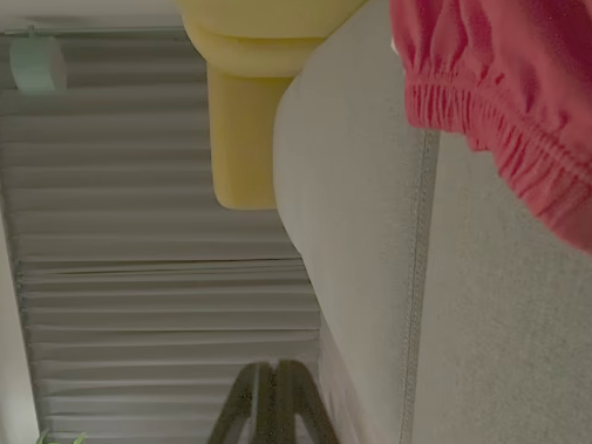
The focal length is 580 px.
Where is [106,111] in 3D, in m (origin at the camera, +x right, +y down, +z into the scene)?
(-1.152, -0.654, 3.641)

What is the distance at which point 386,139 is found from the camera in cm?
64.0

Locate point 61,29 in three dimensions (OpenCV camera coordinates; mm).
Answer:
(-1349, -1087, 3511)

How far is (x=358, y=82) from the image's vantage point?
2.536ft

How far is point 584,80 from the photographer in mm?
135

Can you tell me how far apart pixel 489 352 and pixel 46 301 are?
394.6 cm

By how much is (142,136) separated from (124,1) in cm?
102.6

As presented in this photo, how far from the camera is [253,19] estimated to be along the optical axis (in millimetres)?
1300

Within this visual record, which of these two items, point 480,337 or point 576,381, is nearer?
point 576,381

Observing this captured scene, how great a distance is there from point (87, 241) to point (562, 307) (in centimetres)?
380.7

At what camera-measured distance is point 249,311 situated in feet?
12.67

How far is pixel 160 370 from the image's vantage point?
3.89 m

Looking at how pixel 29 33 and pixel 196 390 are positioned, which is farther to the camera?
pixel 196 390

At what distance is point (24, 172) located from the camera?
365.8cm

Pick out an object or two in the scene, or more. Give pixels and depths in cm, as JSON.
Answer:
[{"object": "garment", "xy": [572, 41], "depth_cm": 13.5}]

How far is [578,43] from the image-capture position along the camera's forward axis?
135mm

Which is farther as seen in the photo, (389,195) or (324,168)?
(324,168)

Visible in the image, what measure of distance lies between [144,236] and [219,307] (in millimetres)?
674
